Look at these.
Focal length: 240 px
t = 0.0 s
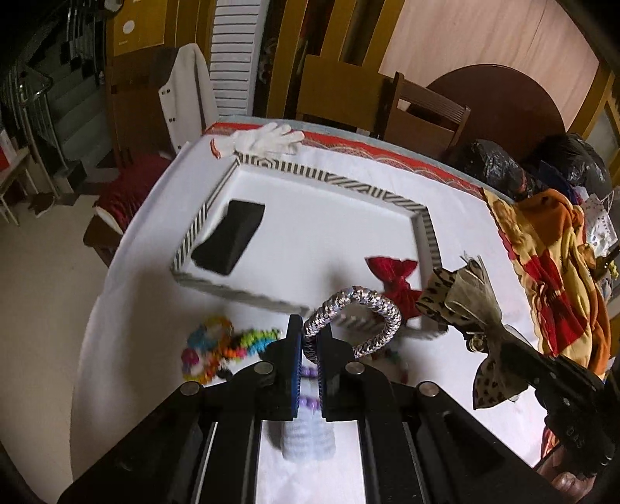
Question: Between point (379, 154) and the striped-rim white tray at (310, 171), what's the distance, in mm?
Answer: About 250 millimetres.

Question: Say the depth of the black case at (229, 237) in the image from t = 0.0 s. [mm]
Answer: About 265 millimetres.

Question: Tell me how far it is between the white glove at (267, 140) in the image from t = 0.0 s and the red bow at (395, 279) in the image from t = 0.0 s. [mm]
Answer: They're about 359 millimetres apart.

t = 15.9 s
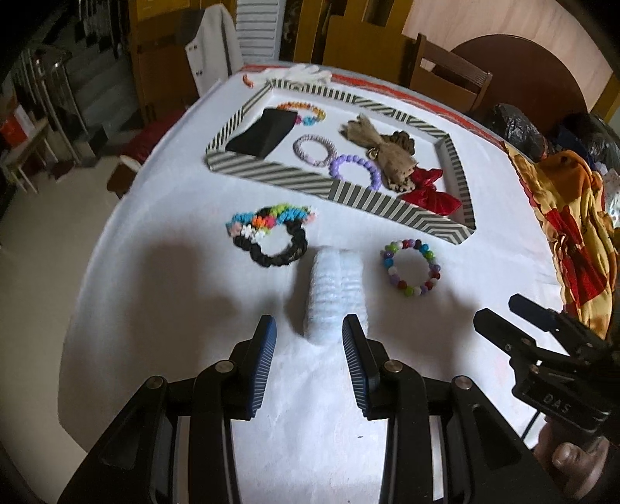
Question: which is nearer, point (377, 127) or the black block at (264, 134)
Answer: That would be the black block at (264, 134).

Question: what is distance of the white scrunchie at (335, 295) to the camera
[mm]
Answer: 179 millimetres.

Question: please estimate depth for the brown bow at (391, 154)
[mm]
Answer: I'd estimate 275 millimetres.

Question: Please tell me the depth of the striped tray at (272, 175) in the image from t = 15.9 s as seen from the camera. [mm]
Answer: About 243 millimetres.

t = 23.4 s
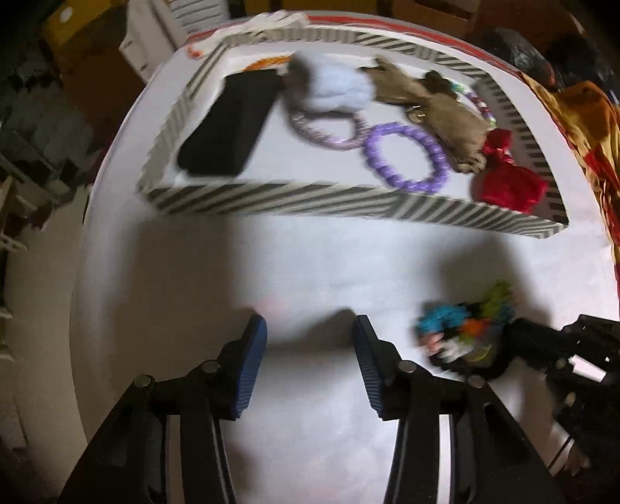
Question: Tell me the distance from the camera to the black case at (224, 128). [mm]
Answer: 129 millimetres, roughly.

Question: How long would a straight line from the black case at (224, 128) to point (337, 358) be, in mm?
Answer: Around 154 millimetres.

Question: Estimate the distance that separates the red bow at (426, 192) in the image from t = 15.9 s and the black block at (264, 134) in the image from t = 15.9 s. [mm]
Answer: Approximately 216 millimetres.

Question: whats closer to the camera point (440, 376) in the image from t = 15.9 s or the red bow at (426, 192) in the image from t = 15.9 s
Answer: Closer: point (440, 376) in the image from t = 15.9 s

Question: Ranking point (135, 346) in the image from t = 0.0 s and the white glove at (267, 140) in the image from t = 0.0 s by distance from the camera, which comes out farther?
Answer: My answer is the white glove at (267, 140) in the image from t = 0.0 s.

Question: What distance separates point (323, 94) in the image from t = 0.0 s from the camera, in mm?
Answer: 787 millimetres, roughly.

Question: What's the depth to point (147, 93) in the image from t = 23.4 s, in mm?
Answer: Somewhere near 191 millimetres.

